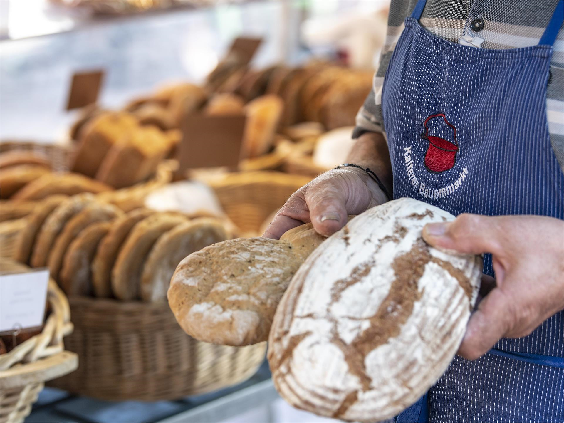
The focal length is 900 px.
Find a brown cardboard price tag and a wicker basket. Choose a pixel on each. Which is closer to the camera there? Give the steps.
Brown cardboard price tag: pixel (211, 141), depth ≈ 171.7 cm
Wicker basket: pixel (147, 354), depth ≈ 134.8 cm
Comparison: 134.8 < 171.7
Closer to the camera: wicker basket
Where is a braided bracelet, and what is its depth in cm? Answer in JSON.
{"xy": [370, 175], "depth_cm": 101.2}
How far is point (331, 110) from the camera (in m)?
2.025
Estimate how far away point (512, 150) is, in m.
0.861
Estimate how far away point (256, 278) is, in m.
0.835
